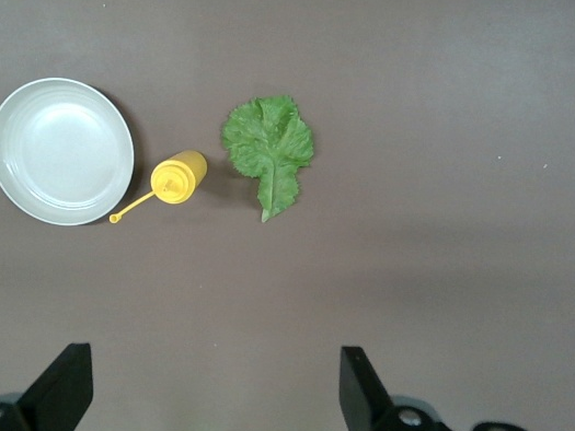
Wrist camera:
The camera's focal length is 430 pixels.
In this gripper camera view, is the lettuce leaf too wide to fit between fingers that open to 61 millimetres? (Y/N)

Y

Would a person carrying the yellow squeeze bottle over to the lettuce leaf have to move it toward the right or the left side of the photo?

right

